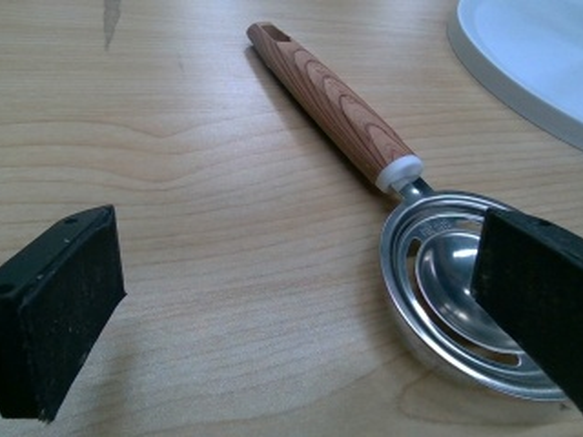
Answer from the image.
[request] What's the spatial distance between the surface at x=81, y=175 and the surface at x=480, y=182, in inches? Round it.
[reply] 7in or so.
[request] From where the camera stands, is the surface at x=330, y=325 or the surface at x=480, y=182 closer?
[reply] That's the surface at x=330, y=325.
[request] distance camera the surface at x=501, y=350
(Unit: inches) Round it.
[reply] The surface at x=501, y=350 sits about 5in away.
